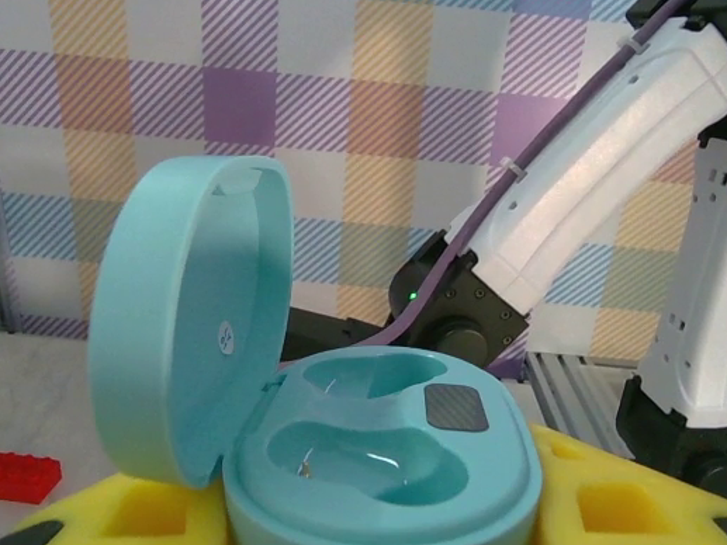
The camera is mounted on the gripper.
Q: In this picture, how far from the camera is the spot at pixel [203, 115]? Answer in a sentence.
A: The spot at pixel [203, 115] sits about 66.9 centimetres away.
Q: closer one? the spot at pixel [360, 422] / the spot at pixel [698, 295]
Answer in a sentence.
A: The spot at pixel [360, 422] is closer.
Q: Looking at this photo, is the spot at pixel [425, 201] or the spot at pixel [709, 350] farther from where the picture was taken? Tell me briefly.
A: The spot at pixel [425, 201], by depth.
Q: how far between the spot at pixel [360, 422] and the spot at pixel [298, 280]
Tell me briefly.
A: Close to 67.3 centimetres.
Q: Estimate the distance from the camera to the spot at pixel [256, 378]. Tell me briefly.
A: Roughly 8.8 centimetres.
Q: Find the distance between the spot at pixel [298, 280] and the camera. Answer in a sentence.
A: I'd estimate 74.3 centimetres.
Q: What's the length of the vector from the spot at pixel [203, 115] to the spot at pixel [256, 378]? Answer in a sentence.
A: It comes to 64.2 centimetres.
